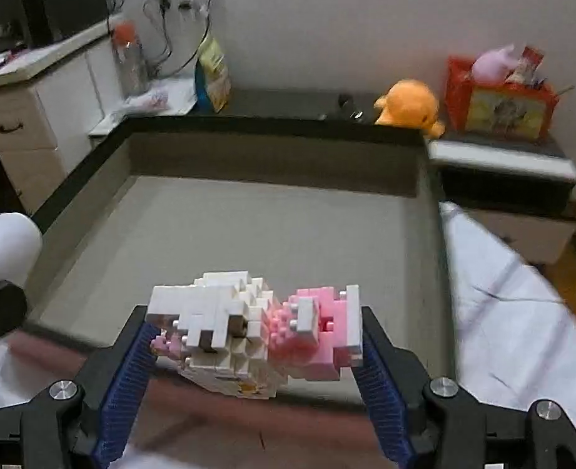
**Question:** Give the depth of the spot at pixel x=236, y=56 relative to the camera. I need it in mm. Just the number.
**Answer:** 1199

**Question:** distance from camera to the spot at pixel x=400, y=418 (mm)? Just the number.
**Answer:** 71

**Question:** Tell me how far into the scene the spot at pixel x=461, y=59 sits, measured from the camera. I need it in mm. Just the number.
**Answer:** 1054

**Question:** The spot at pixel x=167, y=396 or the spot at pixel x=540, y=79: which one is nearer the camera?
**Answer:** spot at pixel x=167, y=396

